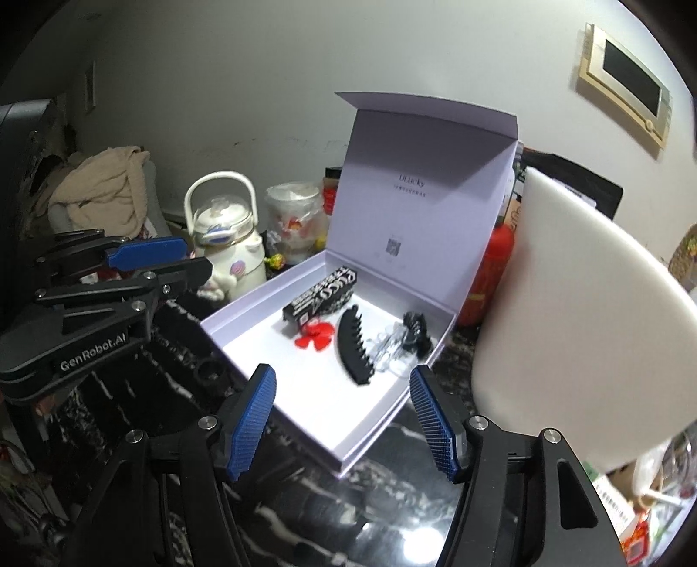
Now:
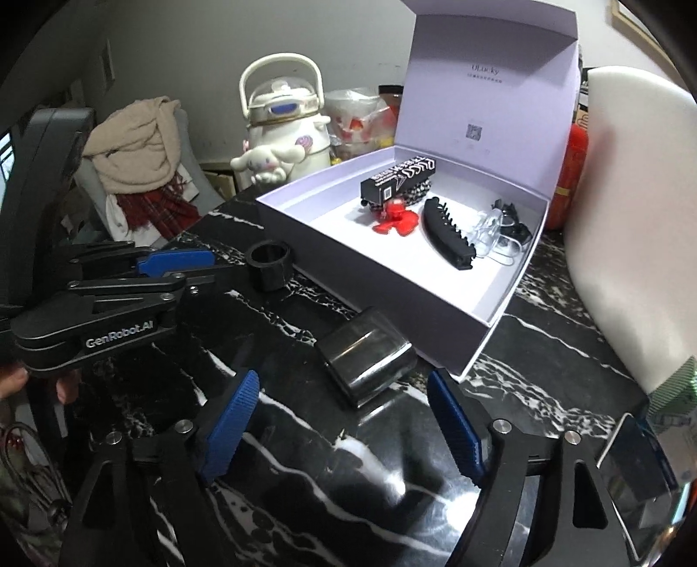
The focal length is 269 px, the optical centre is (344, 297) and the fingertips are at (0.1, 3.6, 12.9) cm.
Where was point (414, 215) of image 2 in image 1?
[331, 329]
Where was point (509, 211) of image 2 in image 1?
[419, 322]
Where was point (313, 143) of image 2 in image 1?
[246, 266]
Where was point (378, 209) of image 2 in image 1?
[299, 326]
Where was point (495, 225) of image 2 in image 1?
[396, 344]
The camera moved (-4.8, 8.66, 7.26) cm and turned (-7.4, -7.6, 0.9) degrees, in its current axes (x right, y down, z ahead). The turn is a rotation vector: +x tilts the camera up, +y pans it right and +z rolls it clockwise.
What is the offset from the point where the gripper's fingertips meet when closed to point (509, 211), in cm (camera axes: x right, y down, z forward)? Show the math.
Same point in image 1: (419, 322)
Lens distortion: too large to triangulate
Estimated depth ≈ 25.4 cm
Right of the camera ≈ 19.0 cm
Down from the camera ≈ -9.9 cm
Offset = (right, down, depth) - fingertips = (19.0, -9.9, 25.4) - (0.1, 3.6, 12.9) = (18.9, -13.5, 12.5) cm
Between the fingers? no
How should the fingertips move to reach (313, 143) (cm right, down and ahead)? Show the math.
Same point in image 1: (246, 266)
Lens distortion: too large to triangulate
Estimated depth ≈ 25.5 cm
Right of the camera ≈ -3.3 cm
Down from the camera ≈ -16.7 cm
Offset = (right, down, depth) - fingertips = (-3.3, -16.7, 25.5) - (0.1, 3.6, 12.9) = (-3.4, -20.3, 12.6) cm
Between the fingers? no
